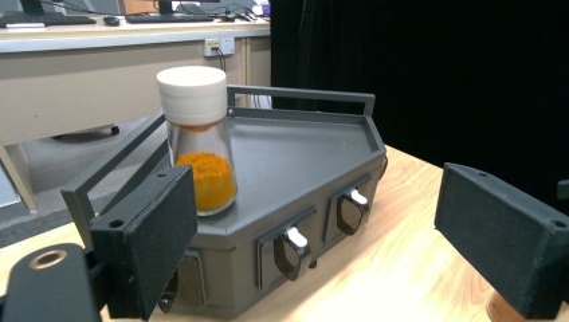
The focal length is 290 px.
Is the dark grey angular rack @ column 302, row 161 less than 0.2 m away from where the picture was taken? no
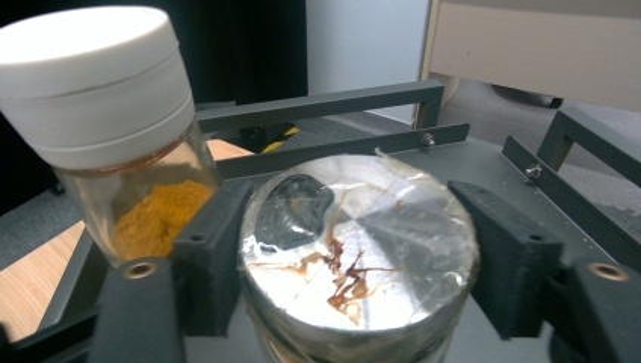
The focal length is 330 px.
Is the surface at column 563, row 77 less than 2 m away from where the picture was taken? yes
